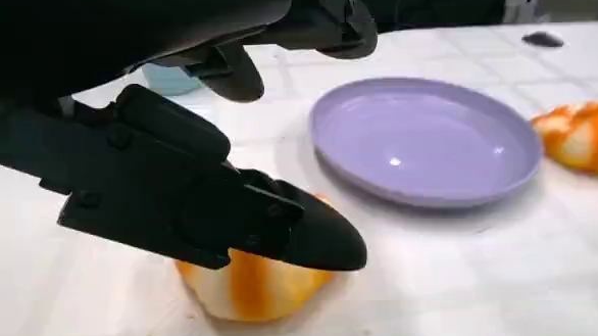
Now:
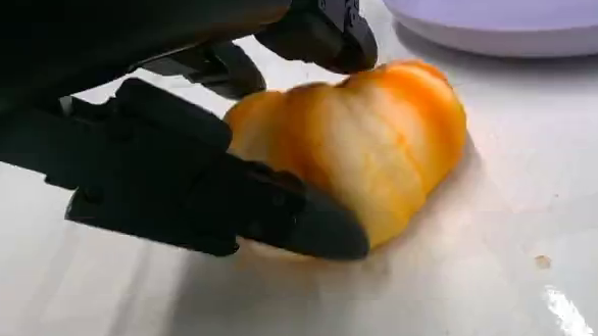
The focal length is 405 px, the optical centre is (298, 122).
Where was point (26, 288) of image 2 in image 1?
[21, 312]
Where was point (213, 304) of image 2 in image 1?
out of view
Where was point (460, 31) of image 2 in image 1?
[353, 174]
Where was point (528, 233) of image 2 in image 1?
[363, 313]
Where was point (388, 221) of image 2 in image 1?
[292, 299]
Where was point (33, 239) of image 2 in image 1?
[20, 271]
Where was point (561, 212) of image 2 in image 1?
[382, 303]
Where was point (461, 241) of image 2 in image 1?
[328, 313]
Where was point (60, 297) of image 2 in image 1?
[54, 322]
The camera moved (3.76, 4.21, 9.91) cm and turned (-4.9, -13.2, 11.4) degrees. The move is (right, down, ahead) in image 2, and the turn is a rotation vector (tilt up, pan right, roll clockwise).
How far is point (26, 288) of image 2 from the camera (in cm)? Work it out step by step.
Same point in image 1: (21, 312)
Lens distortion: small
Corrected for the turn = (21, 312) rotated by (4.9, 13.2, -11.4) degrees = (180, 289)
Parallax in x = 180 − 26 = 154 px
Pixels from centre = 180 − 298 = -118 px
Depth = (focal length × move right − pixels from centre × move ahead) / parallax = (405 × 3.76 − (-118) × 9.91) / 154 = (1522.8 − (-1169.38)) / 154 = 2692.18 / 154 = 17.5 cm
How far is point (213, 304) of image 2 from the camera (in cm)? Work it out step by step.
Same point in image 1: out of view, so can't triangulate
Estimated depth ≈ 14.1 cm
